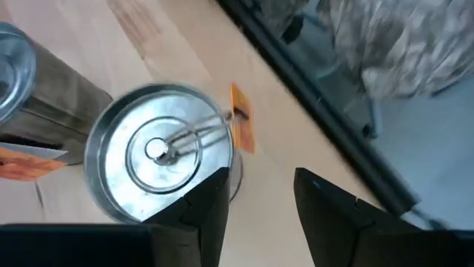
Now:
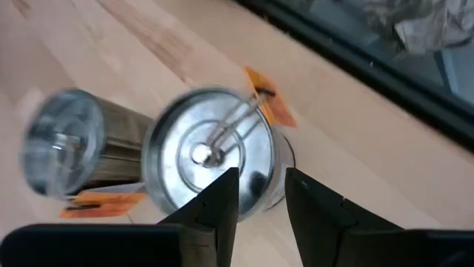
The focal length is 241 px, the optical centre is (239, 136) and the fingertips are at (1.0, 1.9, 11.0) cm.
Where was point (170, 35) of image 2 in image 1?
[142, 10]
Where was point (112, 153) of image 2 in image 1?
[36, 110]
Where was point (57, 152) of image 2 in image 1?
out of view
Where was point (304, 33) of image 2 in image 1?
[270, 53]
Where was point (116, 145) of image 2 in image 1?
[45, 103]
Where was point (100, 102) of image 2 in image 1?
[39, 51]
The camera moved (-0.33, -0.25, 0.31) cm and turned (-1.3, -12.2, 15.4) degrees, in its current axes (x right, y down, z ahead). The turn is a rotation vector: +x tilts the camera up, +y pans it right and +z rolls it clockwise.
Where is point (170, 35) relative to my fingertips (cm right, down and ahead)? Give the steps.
In image 1: (142, 10)
Lens distortion: small
Corrected for the turn = (142, 10) rotated by (1.3, 12.2, -15.4) degrees = (168, 34)
Shift in x = 168 - 170 = -2 px, too small to triangulate
Depth ≈ 27.2 cm
Right of the camera = (x - centre x) · depth / focal length = (170 - 239) · 27.2 / 241 = -7.8 cm
Down from the camera = (y - centre y) · depth / focal length = (35 - 136) · 27.2 / 241 = -11.4 cm
Offset = (right, down, depth) - fingertips = (-7.8, -11.4, 27.2) - (1.0, 1.9, 11.0) = (-8.8, -13.3, 16.2) cm
Between the fingers? no
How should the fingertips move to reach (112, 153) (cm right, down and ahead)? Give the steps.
In image 1: (36, 110)
Lens distortion: small
Corrected for the turn = (36, 110) rotated by (1.3, 12.2, -15.4) degrees = (111, 150)
Shift in y = 150 - 153 = -3 px, too small to triangulate
Depth ≈ 16.3 cm
Right of the camera = (x - centre x) · depth / focal length = (112 - 239) · 16.3 / 241 = -8.6 cm
Down from the camera = (y - centre y) · depth / focal length = (153 - 136) · 16.3 / 241 = 1.1 cm
Offset = (right, down, depth) - fingertips = (-8.6, 1.1, 16.3) - (1.0, 1.9, 11.0) = (-9.6, -0.8, 5.3) cm
Between the fingers? no
